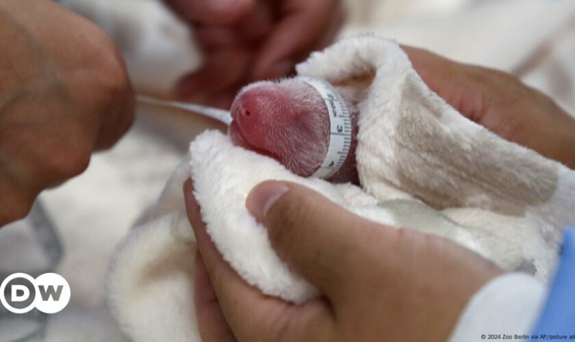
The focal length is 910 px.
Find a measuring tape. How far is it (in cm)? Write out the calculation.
Pixel: (335, 127)
Edge pixels: (325, 81), (335, 174)
Span in the image = √((335 - 325)² + (174 - 81)²) = 94 px
Physical span ≈ 2.9 cm
Distance = focal length · physical span / span in the image = 910 · 2.9 / 94 = 28.1 cm
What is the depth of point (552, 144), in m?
0.333
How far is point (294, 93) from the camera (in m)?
0.281
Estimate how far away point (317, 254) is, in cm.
23.7
